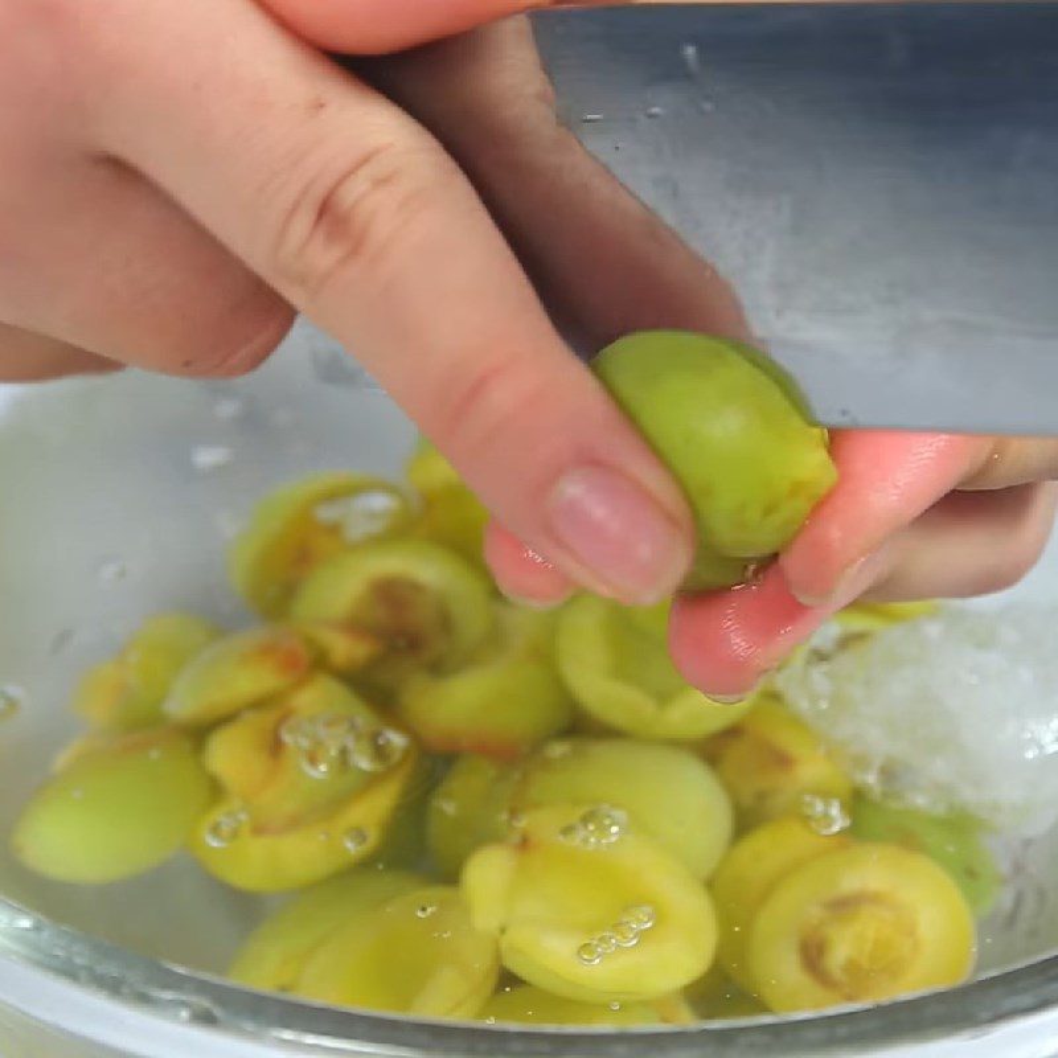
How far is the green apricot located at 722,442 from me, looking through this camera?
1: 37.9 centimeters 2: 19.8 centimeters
2

